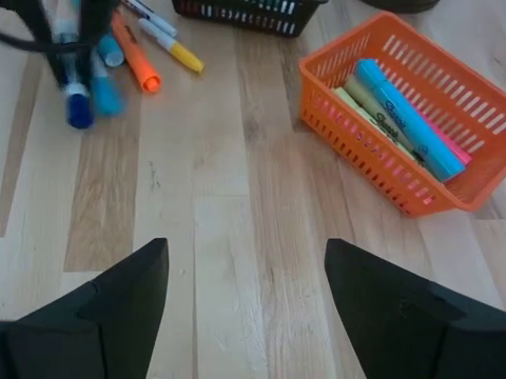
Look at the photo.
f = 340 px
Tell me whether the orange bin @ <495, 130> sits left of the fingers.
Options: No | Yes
No
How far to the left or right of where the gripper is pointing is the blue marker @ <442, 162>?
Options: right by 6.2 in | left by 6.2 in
right by 6.2 in
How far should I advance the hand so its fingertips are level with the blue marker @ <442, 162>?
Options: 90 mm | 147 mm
147 mm
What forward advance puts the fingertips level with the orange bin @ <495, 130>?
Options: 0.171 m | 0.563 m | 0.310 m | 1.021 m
0.171 m
